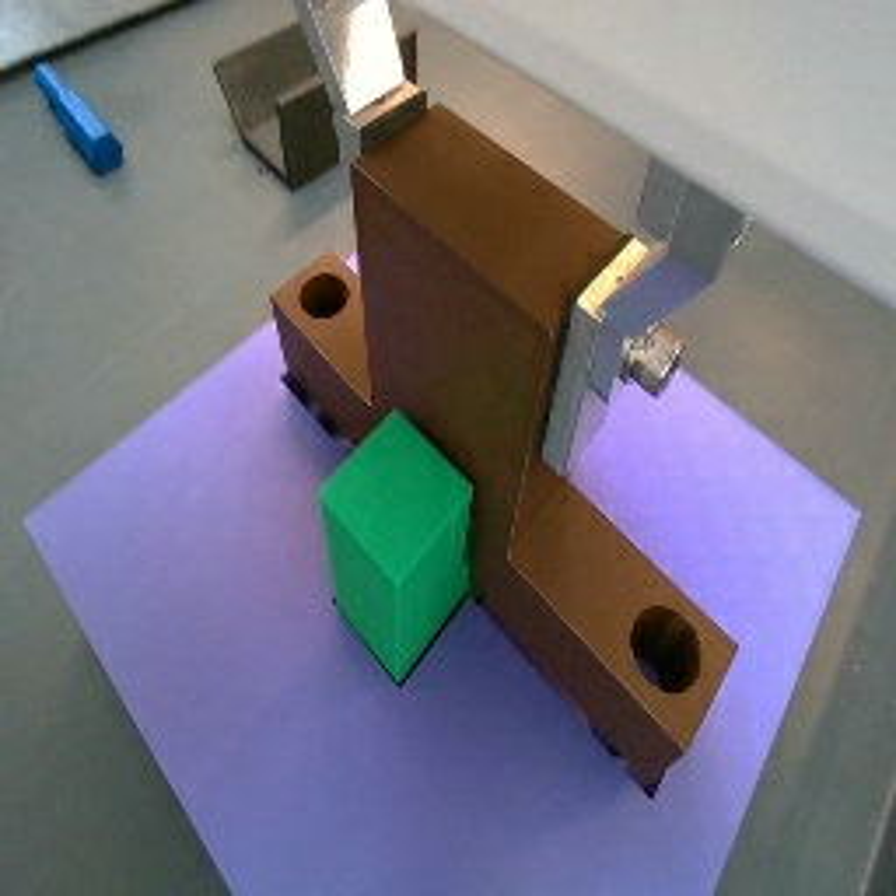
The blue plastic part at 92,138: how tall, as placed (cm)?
It's 2.0 cm tall.
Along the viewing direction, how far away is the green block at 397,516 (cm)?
Estimated at 14.5 cm.
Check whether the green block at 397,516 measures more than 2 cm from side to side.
yes
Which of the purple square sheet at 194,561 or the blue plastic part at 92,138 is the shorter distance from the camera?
The nearer one is the purple square sheet.
